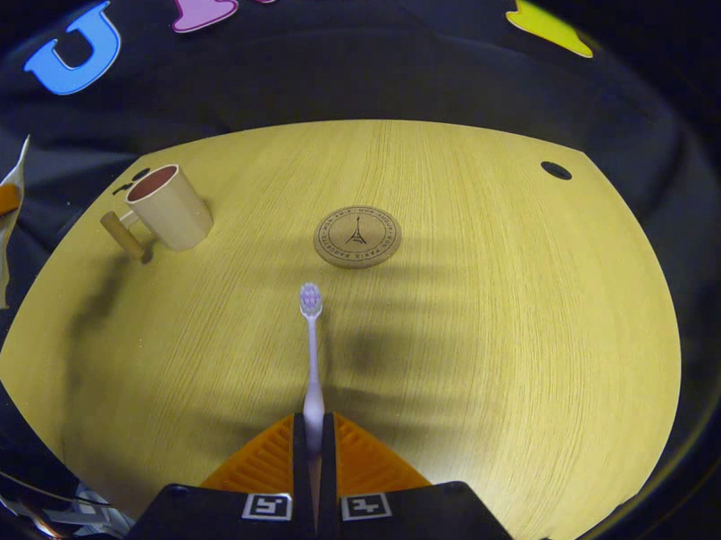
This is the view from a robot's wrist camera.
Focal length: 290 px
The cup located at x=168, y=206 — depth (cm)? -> Approx. 24.4cm.
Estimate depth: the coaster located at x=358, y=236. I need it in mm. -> Approx. 282mm.
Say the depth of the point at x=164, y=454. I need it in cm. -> Approx. 15.0cm.
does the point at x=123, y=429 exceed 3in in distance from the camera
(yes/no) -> Yes.
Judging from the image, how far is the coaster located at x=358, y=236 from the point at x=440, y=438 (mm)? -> Approx. 215mm.
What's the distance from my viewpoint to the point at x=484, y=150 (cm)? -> Approx. 39.6cm.
